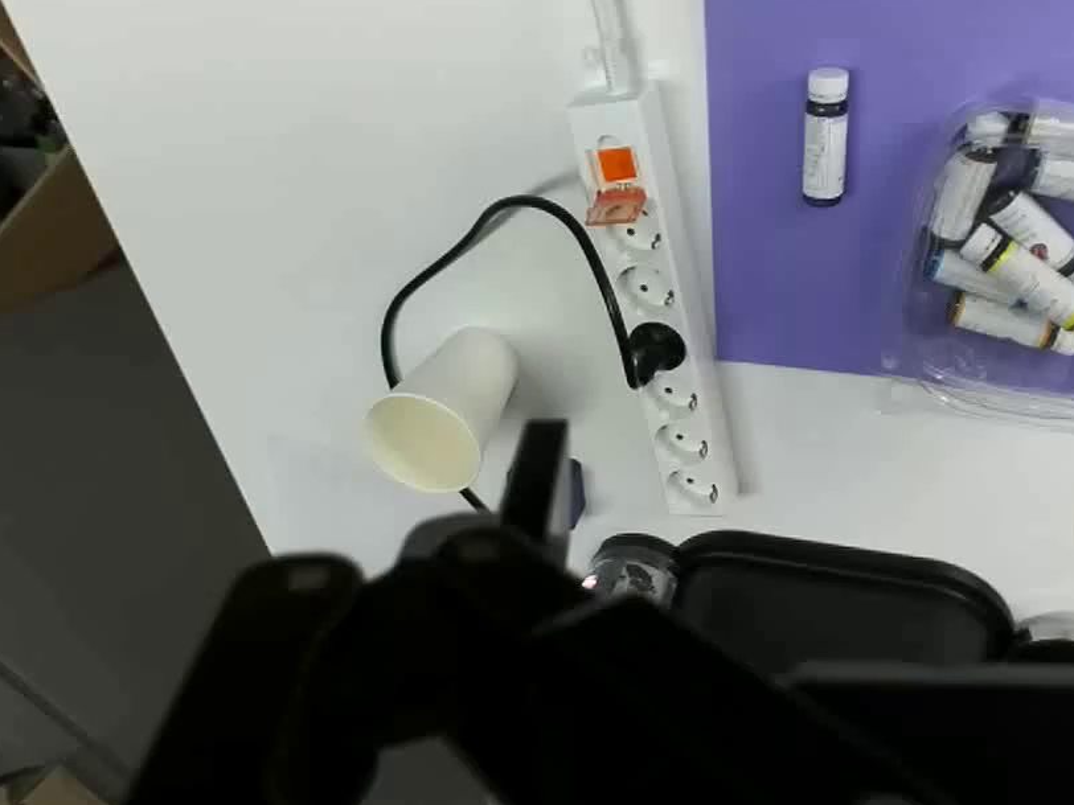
- If the long white power strip at (622, 138) tows the white cup at (433, 419) behind it, which way is the pair heading in the image, right or left?
= right
- From the camera's view, a person staring at the long white power strip at (622, 138) hears 'look at the white cup at (433, 419)'. Which way do they turn, right or left?
= left
- If the photo were rotated 90 degrees clockwise, which would be further left: the long white power strip at (622, 138) or the white cup at (433, 419)?
= the white cup
